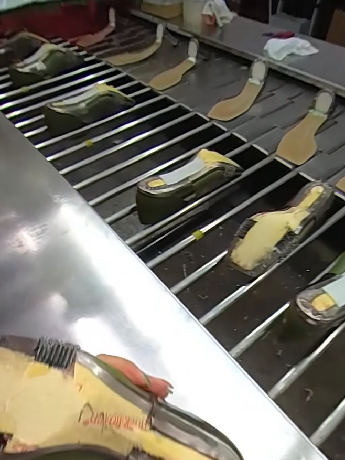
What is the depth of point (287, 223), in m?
0.47
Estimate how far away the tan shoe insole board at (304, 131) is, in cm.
70.0
